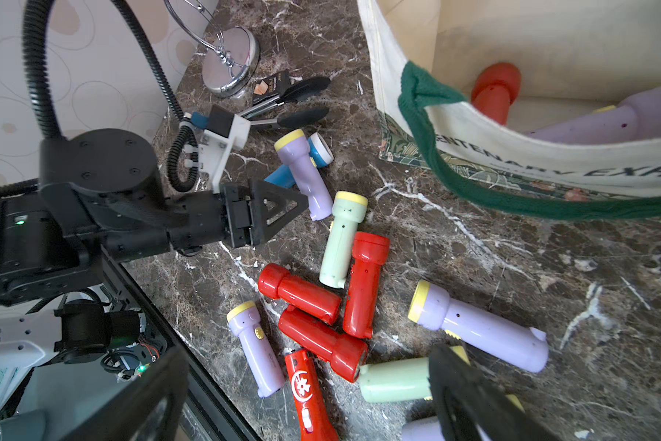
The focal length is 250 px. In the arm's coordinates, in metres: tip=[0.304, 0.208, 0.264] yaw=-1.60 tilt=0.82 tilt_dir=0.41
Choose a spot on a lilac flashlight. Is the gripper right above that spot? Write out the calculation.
Lilac flashlight: pixel (243, 317)
Spot straight below the gripper: (390, 310)
Gap right in the image ≈ -0.203 m
Gap up in the image ≈ -0.014 m
Image right, in the arm's axes = (cos(yaw), sin(yaw)) = (cos(-1.60), sin(-1.60)) = (-0.029, -1.000)
Image up, in the arm's axes = (-sin(yaw), cos(yaw)) = (1.000, -0.029)
Move = gap right · image right + gap up · image up = -0.203 · (-0.029, -1.000) + (-0.014) · (1.000, -0.029) = (-0.008, 0.203) m
New position = tip + move = (0.304, 0.208) + (-0.008, 0.203) = (0.296, 0.411) m
Distance to move = √((-0.008)² + 0.203²) = 0.203 m
Lined up (within 0.02 m)? 0.203 ≥ 0.02, so no
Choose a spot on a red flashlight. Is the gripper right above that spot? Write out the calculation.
Red flashlight: pixel (371, 247)
Spot straight below the gripper: (390, 310)
Gap right in the image ≈ -0.012 m
Gap up in the image ≈ 0.072 m
Image right, in the arm's axes = (cos(yaw), sin(yaw)) = (cos(-1.60), sin(-1.60)) = (-0.029, -1.000)
Image up, in the arm's axes = (-sin(yaw), cos(yaw)) = (1.000, -0.029)
Move = gap right · image right + gap up · image up = -0.012 · (-0.029, -1.000) + 0.072 · (1.000, -0.029) = (0.072, 0.010) m
New position = tip + move = (0.304, 0.208) + (0.072, 0.010) = (0.376, 0.218) m
Distance to move = √(0.072² + 0.010²) = 0.073 m
Lined up (within 0.02 m)? 0.073 ≥ 0.02, so no
